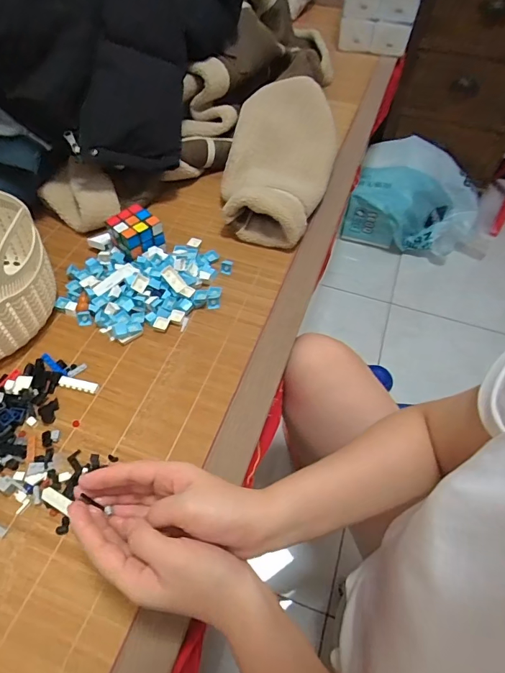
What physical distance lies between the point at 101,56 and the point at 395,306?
3.132ft

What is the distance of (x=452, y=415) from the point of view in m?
0.382

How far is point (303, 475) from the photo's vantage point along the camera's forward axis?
0.355 metres

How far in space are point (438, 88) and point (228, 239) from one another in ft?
3.477

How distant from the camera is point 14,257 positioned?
0.609 m

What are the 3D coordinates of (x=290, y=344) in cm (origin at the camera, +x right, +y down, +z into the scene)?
(5.2, 1.0, 55.8)

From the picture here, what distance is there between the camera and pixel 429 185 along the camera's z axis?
52.76 inches

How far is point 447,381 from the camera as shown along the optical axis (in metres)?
1.126

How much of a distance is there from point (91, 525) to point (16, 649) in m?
0.148

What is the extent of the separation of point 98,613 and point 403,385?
0.942 meters

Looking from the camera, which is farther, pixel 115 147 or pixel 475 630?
pixel 115 147

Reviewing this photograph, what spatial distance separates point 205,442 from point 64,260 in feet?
1.229

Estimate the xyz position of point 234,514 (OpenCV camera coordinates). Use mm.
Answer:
(-13, 135, 313)

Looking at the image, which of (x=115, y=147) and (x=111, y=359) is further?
(x=115, y=147)

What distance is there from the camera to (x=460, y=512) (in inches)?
10.98

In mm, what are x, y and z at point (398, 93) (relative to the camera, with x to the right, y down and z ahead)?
(432, -717, 1217)

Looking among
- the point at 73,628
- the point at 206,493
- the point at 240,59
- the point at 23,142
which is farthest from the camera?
the point at 240,59

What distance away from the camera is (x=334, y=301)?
1.223 meters

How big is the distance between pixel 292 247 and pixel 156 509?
1.467 ft

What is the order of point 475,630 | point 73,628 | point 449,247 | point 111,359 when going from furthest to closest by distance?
point 449,247
point 111,359
point 73,628
point 475,630

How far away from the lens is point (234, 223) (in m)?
0.649

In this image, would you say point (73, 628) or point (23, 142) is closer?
point (73, 628)

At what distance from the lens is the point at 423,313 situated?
1.217 meters
